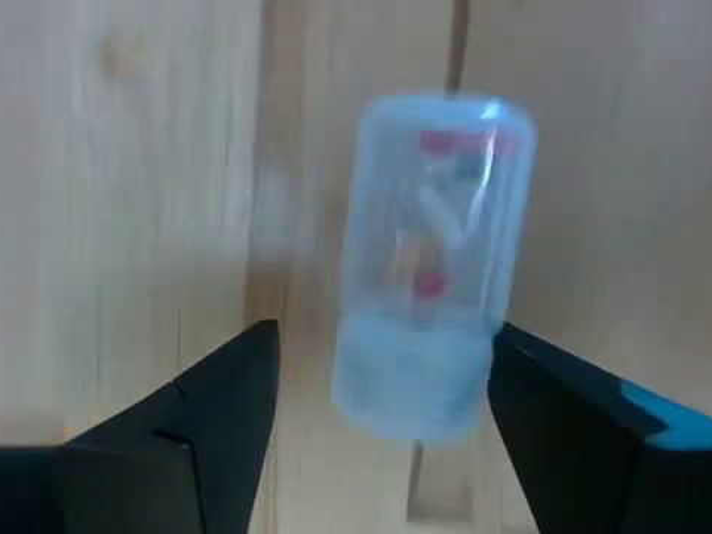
Input: Could you estimate how far point (324, 328) is from the camera? A rough figure will do.
Output: 12 cm
Input: What's the straight distance from point (481, 232) over to point (128, 229)? A rough figure will do.
Output: 8 cm
Input: Camera distance of point (113, 51)? A rough figure will do.
Output: 11 cm
Input: which of point (481, 232) and point (242, 398) does the camera see from farther away
Output: Point (481, 232)
Input: Measure the straight-line distance from point (300, 463) to point (113, 51). A rough figure will do.
Output: 11 cm
Input: Let me know the depth of point (389, 292). A rough figure will do.
Output: 11 cm
Input: Camera-to-point (128, 229) range? A rough figure will do.
Output: 11 cm
Input: Tell me the distance between the camera and point (300, 463). A rough figure will do.
Output: 12 cm
